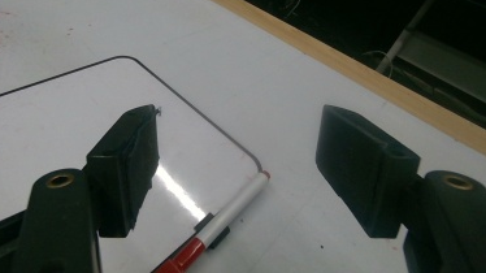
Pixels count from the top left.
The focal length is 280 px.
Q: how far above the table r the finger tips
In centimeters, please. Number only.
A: 10.9
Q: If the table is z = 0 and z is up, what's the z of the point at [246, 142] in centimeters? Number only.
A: 0.0
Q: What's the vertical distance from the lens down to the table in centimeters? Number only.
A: 19.0
